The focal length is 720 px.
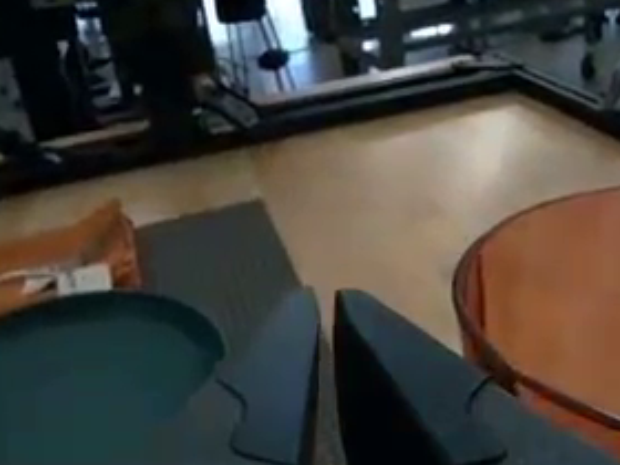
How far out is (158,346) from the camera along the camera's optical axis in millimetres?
409

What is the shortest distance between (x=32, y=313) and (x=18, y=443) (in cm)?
10.0

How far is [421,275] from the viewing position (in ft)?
1.585

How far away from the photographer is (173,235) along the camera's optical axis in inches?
23.63

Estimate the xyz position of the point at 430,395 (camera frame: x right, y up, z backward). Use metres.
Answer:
(0.012, -0.016, -0.072)

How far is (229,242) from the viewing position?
571mm

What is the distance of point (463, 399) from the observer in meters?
0.071

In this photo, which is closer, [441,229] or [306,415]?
[306,415]

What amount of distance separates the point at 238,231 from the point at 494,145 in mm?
267

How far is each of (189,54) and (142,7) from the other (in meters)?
0.056

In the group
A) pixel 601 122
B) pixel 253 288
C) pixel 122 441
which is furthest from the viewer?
pixel 601 122

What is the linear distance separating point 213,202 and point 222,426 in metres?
0.602

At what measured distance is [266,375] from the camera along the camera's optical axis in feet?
0.247

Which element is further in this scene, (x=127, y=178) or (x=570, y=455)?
(x=127, y=178)

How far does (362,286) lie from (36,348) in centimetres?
20.9

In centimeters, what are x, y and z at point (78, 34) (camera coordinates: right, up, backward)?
(-20.0, 17.1, -59.6)

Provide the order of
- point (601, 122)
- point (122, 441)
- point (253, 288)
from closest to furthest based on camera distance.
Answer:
point (122, 441), point (253, 288), point (601, 122)

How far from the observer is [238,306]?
47.5cm

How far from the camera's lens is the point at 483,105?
0.818 meters

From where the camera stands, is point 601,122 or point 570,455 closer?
point 570,455

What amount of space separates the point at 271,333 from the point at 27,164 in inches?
29.38

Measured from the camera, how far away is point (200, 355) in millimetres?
398

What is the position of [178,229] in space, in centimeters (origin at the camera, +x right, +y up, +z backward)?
(-11.4, 0.3, -60.9)
